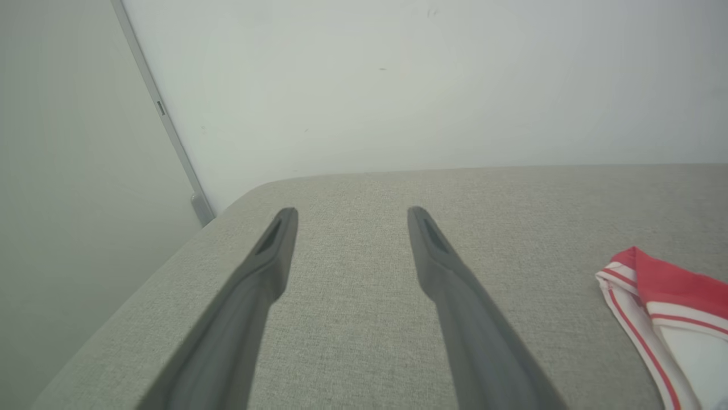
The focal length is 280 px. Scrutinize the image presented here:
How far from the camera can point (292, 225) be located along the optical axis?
0.098m

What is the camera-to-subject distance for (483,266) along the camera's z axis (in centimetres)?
26.9

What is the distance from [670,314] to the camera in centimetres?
17.9

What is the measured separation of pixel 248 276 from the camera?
0.077 metres

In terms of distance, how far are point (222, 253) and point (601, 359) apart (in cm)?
39.7

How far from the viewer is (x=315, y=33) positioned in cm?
59.6

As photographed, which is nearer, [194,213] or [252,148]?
[252,148]

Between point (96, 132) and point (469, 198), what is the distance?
0.778 m

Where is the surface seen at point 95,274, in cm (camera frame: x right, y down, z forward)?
(-60.1, 17.4, 59.0)

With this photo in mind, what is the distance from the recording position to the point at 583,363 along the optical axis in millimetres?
185

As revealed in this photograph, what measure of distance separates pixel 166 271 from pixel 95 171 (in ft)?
1.403

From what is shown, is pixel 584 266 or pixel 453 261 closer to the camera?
pixel 453 261

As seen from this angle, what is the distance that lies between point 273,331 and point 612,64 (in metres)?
0.726

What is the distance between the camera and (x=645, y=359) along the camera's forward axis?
0.178 meters

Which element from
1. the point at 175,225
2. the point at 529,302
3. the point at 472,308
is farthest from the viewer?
the point at 175,225

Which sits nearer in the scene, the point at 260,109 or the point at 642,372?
the point at 642,372

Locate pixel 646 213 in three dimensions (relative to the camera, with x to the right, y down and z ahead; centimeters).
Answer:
(31.6, 1.9, 29.8)

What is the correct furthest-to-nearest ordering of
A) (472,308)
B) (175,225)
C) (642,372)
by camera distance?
(175,225), (642,372), (472,308)

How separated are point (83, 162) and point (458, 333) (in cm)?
80.3

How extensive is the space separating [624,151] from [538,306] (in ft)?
1.918

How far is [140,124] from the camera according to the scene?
0.686 metres

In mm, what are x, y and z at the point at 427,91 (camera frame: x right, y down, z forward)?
(138, -229, 608)

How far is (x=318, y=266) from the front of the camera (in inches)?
11.98
